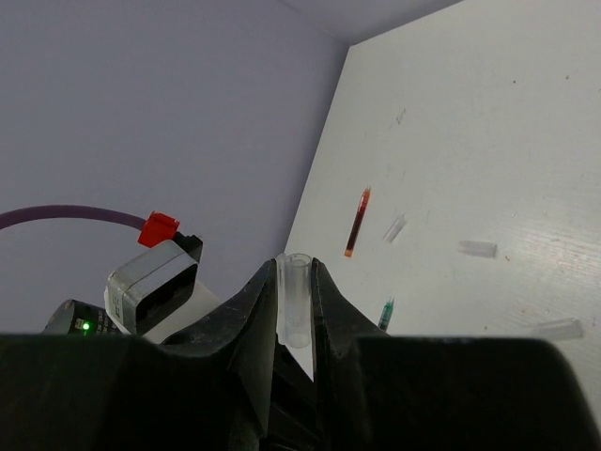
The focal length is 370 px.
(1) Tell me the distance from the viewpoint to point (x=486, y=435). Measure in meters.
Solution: 0.029
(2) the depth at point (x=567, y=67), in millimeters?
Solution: 376
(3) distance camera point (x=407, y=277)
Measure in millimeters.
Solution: 494
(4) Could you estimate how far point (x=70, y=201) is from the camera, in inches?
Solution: 25.4
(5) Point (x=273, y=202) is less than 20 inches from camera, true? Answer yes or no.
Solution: No
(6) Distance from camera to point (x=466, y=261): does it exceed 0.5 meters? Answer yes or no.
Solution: No
